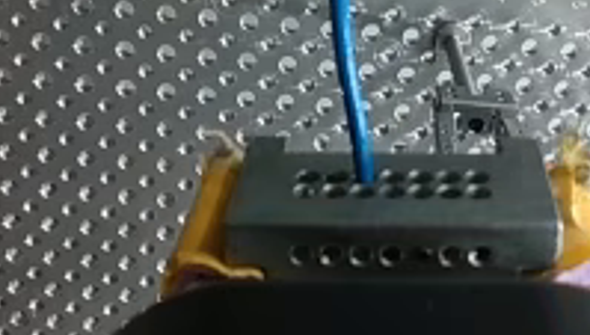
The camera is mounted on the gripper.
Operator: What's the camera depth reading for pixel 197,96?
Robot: roughly 48.2 cm
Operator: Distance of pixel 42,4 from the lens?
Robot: roughly 47.1 cm
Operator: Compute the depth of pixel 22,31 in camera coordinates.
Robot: roughly 47.8 cm
